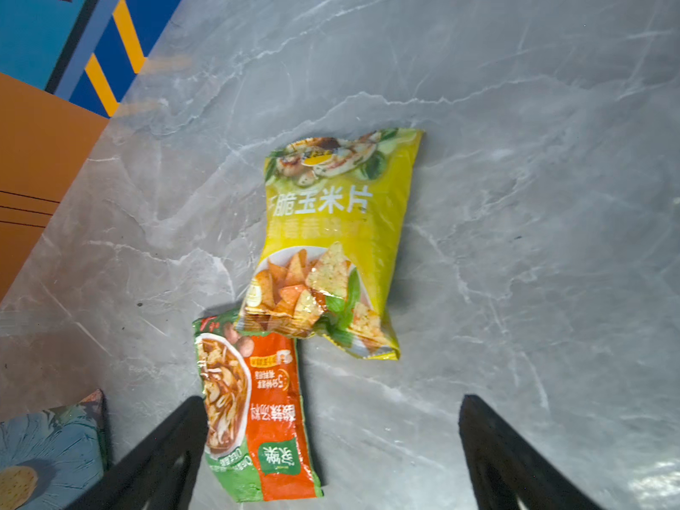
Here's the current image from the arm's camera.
Of the green-orange packet @ 259,406 and the yellow chip bag @ 331,243, nearest the camera position is the yellow chip bag.
The segment joining the green-orange packet @ 259,406 and the spot at 466,331 has a length of 0.162 meters.
A string stretched from the yellow chip bag @ 331,243 to the spot at 233,226 would measure 0.138 meters.
From the spot at 639,235 to the spot at 389,363 it is 0.143 meters.
